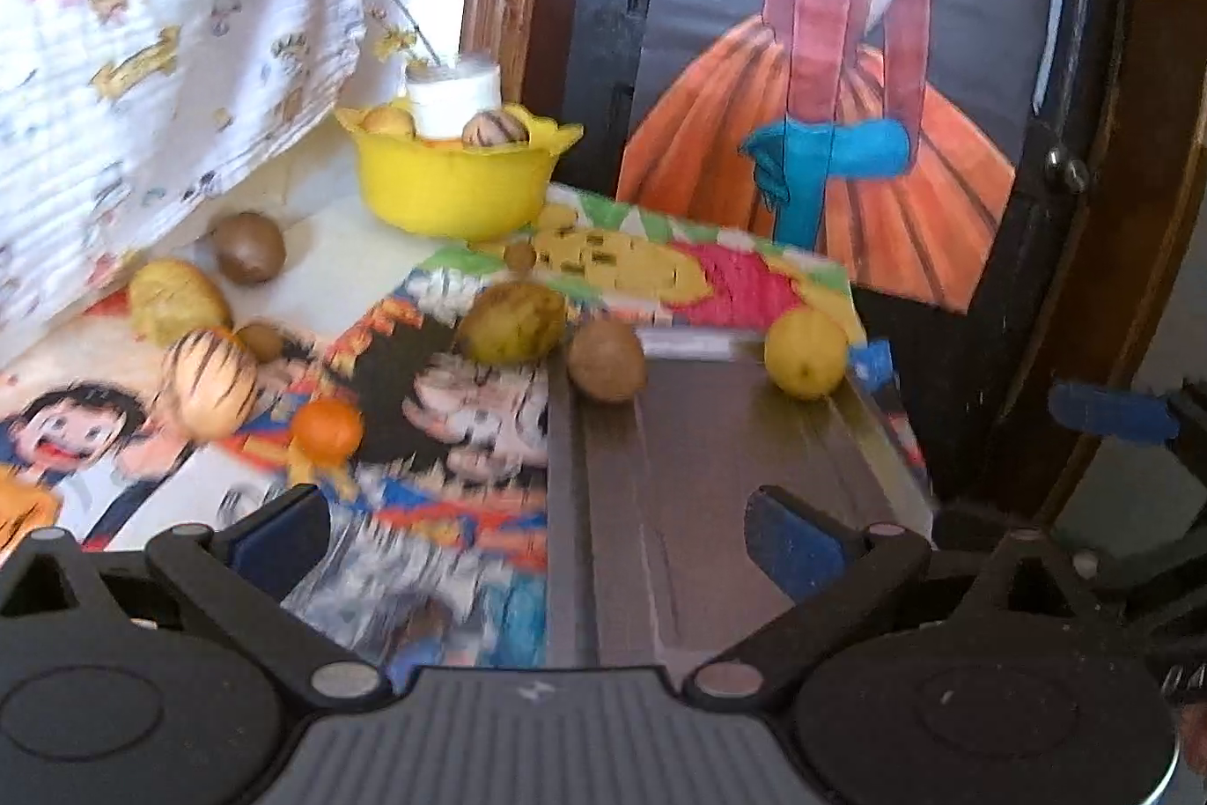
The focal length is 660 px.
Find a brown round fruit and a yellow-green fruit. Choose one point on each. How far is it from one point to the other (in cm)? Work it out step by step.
Brown round fruit: at (607, 366), depth ≈ 35.5 cm
Yellow-green fruit: at (514, 322), depth ≈ 37.3 cm
Gap in the image plane ≈ 5.7 cm
Depth gap = 37.3 - 35.5 = 1.8 cm
Total distance = √(gap in the image plane² + depth gap²) = √(5.7² + 1.8²) = 6.0 cm
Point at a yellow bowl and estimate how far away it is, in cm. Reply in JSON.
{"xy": [436, 191], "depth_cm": 51.1}
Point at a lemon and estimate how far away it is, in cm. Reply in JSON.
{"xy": [807, 350], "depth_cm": 37.1}
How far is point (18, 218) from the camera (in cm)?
23.6
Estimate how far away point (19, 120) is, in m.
0.219
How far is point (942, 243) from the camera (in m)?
0.837
